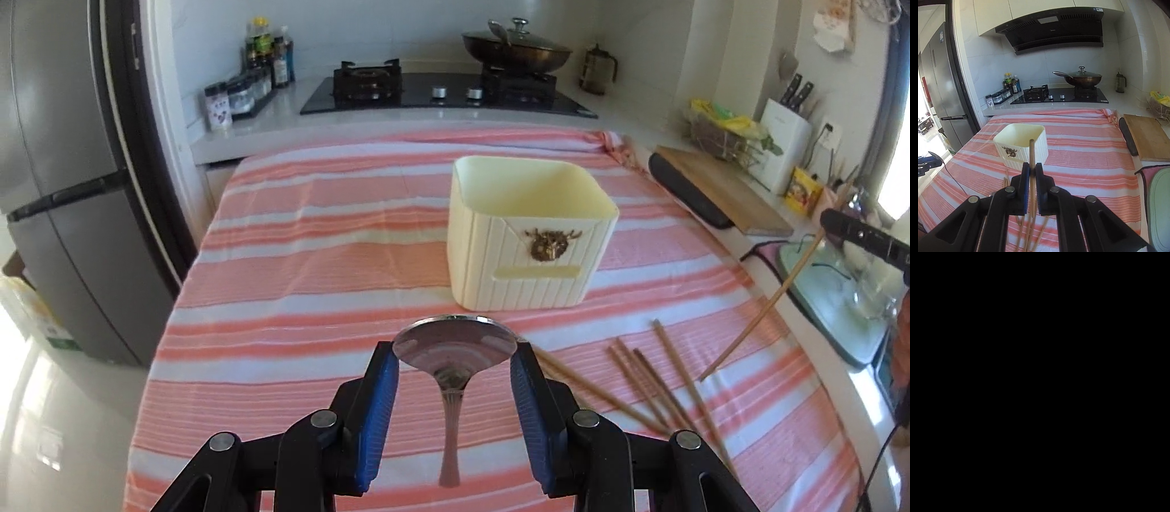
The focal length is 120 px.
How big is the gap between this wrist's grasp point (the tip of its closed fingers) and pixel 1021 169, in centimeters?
30.5

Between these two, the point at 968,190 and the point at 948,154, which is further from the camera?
the point at 948,154

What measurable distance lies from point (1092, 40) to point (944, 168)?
1.45 m

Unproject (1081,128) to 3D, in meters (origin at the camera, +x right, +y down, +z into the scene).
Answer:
(0.194, 0.011, 0.595)

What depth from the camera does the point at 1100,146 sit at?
1.500 feet

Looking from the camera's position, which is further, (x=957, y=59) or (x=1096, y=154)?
(x=957, y=59)

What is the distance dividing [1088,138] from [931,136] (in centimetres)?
510.5

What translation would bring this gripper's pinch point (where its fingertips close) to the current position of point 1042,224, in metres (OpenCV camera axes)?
(0.015, 0.208, 0.107)

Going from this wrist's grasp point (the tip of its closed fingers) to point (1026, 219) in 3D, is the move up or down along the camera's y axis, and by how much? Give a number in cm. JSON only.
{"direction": "down", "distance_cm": 20.6}

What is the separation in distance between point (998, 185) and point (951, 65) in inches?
41.13

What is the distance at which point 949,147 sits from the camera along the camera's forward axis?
1635mm

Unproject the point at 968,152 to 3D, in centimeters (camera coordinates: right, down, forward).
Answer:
(-39.9, 13.7, 53.4)

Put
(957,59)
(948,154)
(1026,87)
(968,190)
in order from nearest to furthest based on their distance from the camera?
(968,190) → (957,59) → (1026,87) → (948,154)

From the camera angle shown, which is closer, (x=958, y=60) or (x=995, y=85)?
(x=958, y=60)

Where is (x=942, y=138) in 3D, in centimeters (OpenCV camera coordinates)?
(-180.9, 20.2, 157.1)

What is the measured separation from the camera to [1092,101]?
75.5 cm

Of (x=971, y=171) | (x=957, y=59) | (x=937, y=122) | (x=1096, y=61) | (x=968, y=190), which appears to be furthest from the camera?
(x=937, y=122)

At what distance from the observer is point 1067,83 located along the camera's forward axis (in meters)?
1.21

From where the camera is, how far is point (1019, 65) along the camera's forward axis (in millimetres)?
1226

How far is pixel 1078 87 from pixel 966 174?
0.92m

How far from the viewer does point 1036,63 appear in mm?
1174

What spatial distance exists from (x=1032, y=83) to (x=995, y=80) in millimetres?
431

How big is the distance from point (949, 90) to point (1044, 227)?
128.1 cm

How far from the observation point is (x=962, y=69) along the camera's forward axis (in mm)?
697

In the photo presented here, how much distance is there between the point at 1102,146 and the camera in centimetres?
45.7

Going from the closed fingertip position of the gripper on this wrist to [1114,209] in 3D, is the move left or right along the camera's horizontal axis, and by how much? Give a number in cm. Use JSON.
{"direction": "right", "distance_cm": 21.9}

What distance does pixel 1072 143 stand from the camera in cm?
50.3
